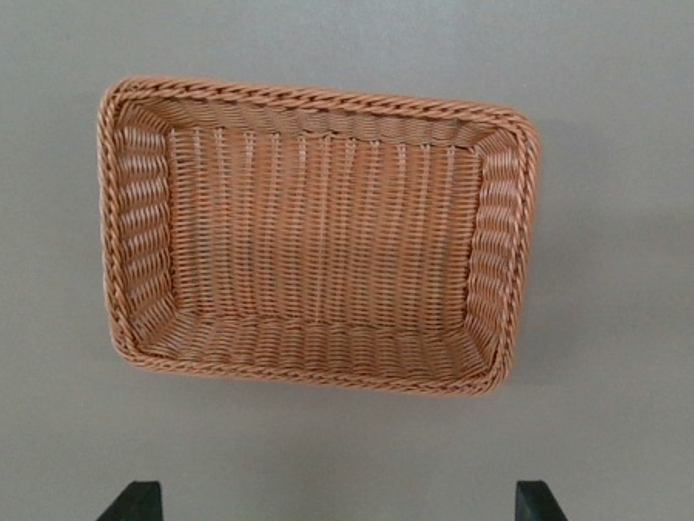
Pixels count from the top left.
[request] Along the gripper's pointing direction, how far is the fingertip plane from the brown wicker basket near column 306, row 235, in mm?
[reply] 388 mm.
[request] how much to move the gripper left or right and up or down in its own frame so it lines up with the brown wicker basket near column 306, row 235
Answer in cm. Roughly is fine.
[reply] Left 6 cm, up 6 cm.
